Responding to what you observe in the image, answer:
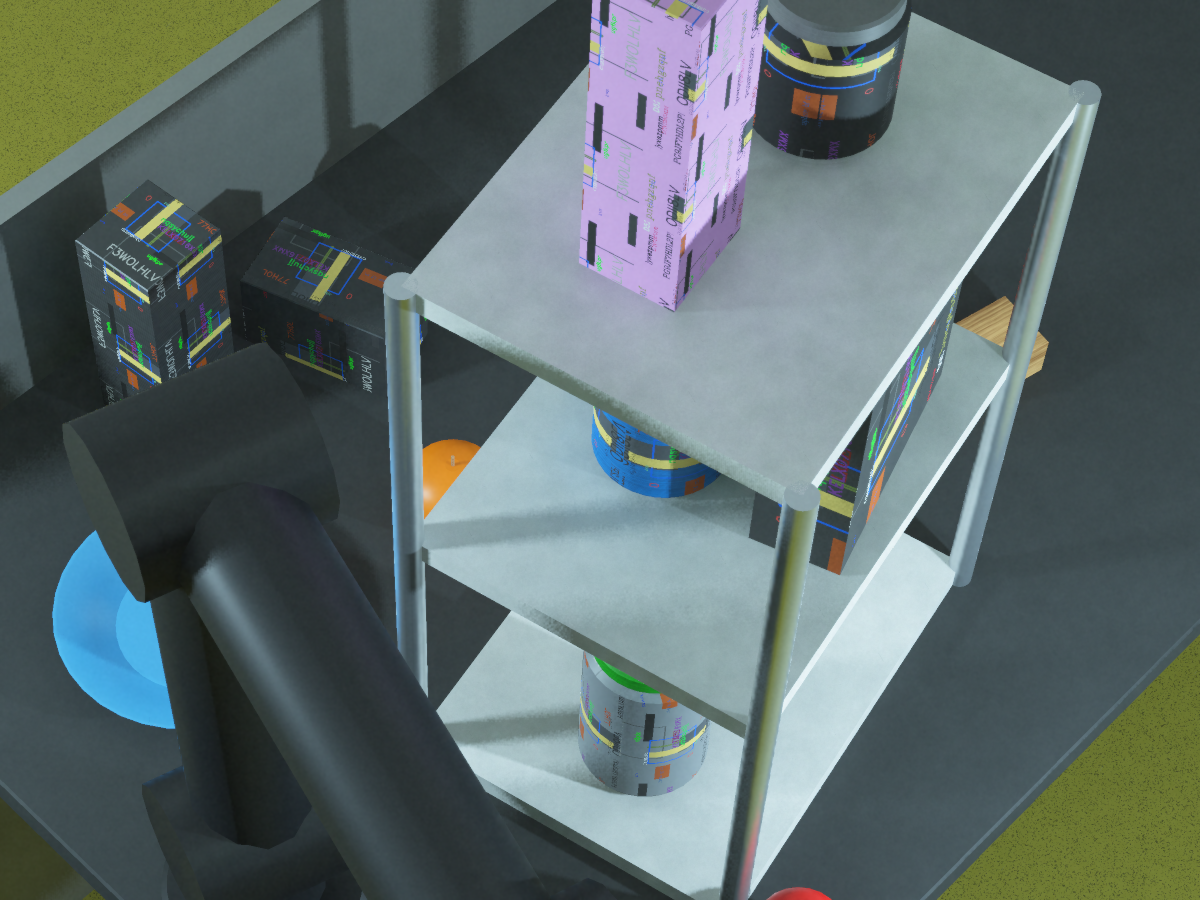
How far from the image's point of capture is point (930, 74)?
1.68m

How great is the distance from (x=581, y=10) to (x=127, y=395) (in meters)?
0.54

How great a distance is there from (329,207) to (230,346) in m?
0.20

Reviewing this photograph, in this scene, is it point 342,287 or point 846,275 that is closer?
point 846,275

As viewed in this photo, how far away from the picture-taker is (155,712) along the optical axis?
2.00m

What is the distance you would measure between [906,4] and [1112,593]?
657 millimetres

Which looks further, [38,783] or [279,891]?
[38,783]

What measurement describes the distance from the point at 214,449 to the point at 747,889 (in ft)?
1.82

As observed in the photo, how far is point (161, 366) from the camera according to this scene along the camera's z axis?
2.06 meters

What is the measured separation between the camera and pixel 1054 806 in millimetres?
2885

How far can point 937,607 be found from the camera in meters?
2.09

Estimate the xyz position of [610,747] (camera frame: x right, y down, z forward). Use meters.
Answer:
(0.007, 0.197, 1.931)

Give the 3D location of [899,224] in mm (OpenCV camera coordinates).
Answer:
(166, -125, 1617)

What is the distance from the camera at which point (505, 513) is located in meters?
1.80

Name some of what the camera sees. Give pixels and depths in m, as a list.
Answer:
- box [153,292]: 1.990 m

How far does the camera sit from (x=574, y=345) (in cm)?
156.2

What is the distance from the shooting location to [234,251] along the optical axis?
7.392 ft
